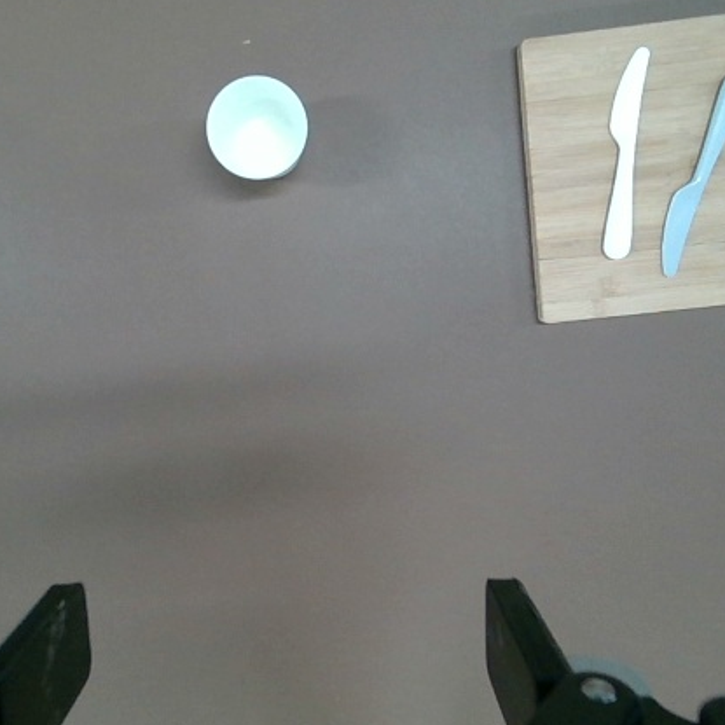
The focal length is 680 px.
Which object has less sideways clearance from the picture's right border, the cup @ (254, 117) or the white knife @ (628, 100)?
The white knife
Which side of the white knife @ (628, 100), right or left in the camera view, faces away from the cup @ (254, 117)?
Right
